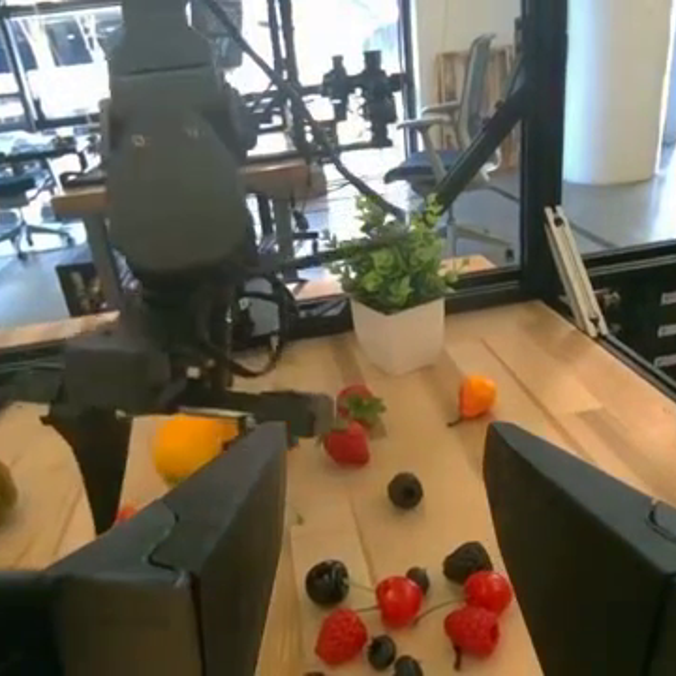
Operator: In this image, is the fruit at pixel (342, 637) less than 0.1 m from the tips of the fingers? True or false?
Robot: False
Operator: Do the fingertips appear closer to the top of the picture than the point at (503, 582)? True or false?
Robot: True.
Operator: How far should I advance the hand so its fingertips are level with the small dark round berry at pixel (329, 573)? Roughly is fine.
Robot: About 0.18 m along the axis.
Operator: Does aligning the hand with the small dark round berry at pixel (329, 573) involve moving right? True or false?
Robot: False
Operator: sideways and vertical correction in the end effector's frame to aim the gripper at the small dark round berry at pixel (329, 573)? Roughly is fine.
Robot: You'd move 0.02 m to the left and 0.18 m down.
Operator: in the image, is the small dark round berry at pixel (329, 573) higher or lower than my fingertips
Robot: In the image, the small dark round berry at pixel (329, 573) appears lower than the fingertips.
